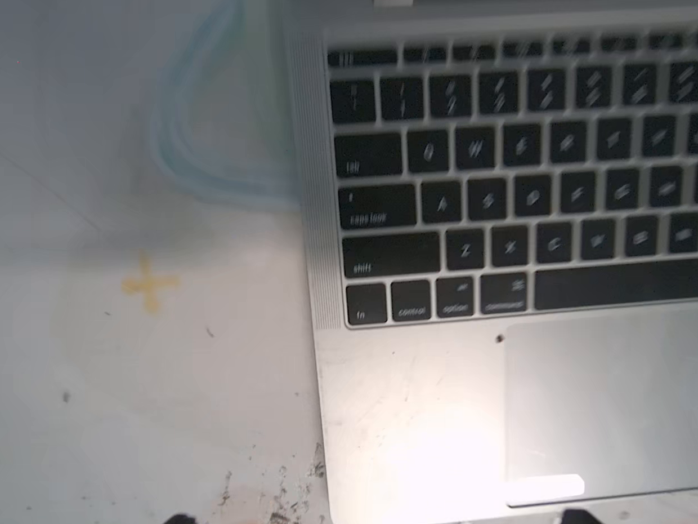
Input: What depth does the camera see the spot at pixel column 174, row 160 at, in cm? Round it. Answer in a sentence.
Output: The depth of the spot at pixel column 174, row 160 is 17 centimeters.
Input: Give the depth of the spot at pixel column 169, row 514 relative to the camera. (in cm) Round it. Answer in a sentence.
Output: The spot at pixel column 169, row 514 sits 18 centimeters from the camera.
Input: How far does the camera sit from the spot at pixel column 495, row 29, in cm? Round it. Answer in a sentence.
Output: The spot at pixel column 495, row 29 lies at roughly 15 centimeters from the camera.
